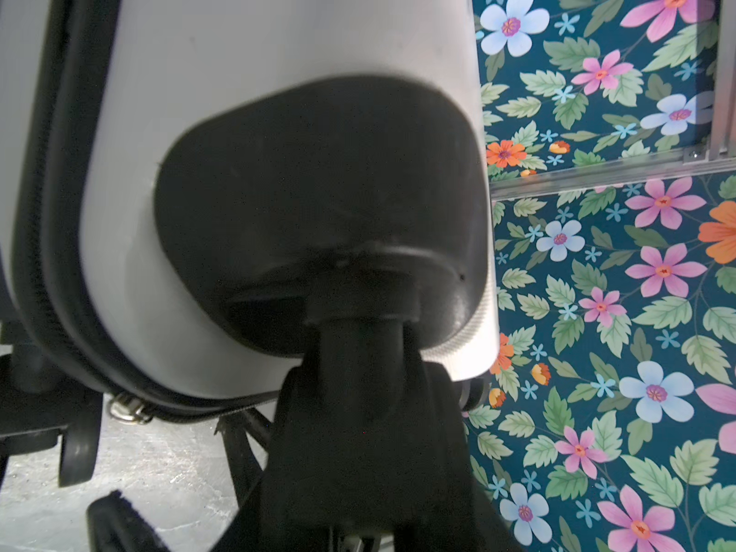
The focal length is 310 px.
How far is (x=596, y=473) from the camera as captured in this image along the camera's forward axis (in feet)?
1.660

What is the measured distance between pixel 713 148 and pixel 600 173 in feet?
0.488

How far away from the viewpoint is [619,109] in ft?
1.615

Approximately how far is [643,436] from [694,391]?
0.096 m

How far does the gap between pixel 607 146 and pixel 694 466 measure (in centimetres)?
49.9

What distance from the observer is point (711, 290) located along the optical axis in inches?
18.23

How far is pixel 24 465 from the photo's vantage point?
0.253m

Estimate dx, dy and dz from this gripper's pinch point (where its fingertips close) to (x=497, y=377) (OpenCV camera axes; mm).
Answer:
(279, 153, 561)

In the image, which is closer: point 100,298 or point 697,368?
point 100,298

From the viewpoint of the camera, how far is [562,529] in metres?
0.518

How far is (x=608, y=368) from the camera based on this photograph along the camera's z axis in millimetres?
527

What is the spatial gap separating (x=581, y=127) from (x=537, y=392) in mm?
467

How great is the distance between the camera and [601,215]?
0.588 meters

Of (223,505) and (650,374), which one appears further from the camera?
(650,374)

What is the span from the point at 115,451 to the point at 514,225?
29.63 inches

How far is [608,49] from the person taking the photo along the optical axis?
1.379ft

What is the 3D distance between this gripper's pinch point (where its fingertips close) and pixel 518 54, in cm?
55.7

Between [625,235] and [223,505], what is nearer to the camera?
[223,505]

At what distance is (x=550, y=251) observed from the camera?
0.637 m

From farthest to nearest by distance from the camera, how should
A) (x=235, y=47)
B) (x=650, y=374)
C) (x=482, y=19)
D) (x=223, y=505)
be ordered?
(x=650, y=374) > (x=482, y=19) > (x=223, y=505) > (x=235, y=47)

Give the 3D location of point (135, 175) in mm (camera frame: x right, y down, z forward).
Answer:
(-55, -22, 73)

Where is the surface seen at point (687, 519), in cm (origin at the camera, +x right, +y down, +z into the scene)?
(45.7, 32.4, 42.7)

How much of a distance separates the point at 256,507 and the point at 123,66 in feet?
0.315

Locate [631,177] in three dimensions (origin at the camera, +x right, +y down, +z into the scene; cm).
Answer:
(48.7, -16.9, 56.1)

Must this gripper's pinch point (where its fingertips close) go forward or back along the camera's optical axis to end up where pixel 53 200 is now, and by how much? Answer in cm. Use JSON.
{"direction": "back", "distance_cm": 2.1}

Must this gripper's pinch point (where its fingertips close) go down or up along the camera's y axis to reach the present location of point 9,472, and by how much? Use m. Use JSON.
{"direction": "down", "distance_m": 0.096}

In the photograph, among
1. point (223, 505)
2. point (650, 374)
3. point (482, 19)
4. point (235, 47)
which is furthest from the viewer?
point (650, 374)
